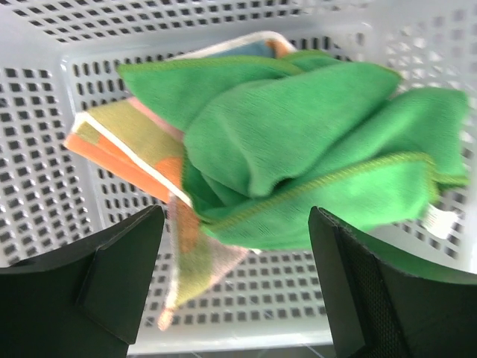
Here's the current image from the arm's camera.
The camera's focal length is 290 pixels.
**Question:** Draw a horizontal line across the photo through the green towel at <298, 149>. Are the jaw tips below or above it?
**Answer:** The jaw tips appear below the green towel at <298, 149> in the photo.

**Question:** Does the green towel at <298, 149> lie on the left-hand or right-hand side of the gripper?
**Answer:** The answer is right.

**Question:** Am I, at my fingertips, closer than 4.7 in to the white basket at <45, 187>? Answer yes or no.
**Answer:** No

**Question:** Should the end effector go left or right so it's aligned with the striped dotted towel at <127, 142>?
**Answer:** Confirmed: left.

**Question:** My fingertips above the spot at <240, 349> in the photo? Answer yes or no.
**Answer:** Yes.

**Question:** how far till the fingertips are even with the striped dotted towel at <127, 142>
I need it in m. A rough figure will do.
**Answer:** 0.09 m.

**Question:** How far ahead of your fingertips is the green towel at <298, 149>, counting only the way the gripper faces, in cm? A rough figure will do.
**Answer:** The green towel at <298, 149>: 5 cm.

